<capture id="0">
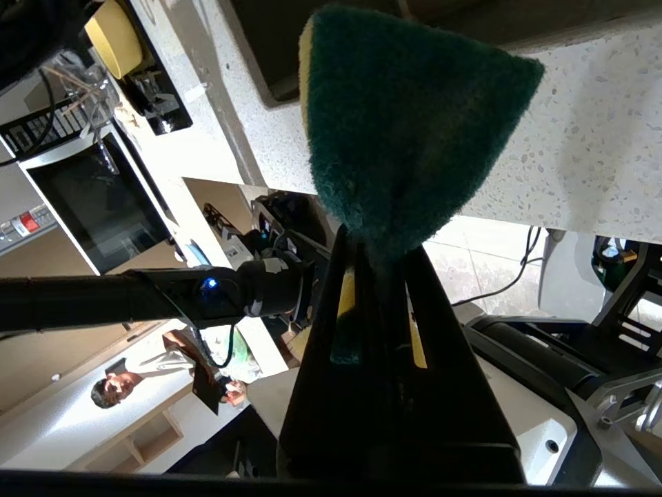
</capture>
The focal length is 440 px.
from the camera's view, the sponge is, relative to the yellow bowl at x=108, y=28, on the right.
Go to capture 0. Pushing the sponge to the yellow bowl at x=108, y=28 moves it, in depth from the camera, farther
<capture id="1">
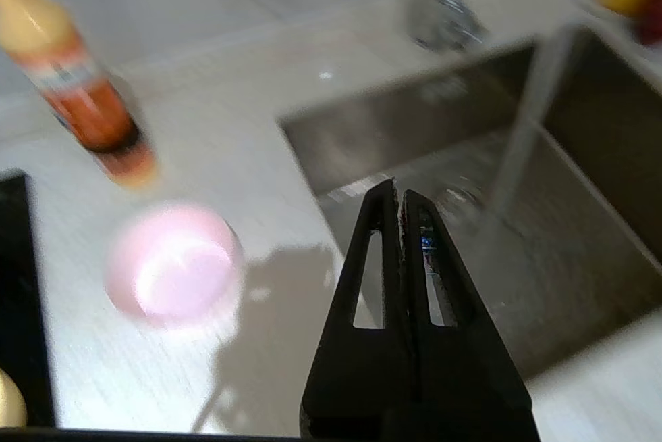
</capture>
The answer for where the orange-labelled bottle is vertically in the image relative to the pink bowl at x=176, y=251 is up.
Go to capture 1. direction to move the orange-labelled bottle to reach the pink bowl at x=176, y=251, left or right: right
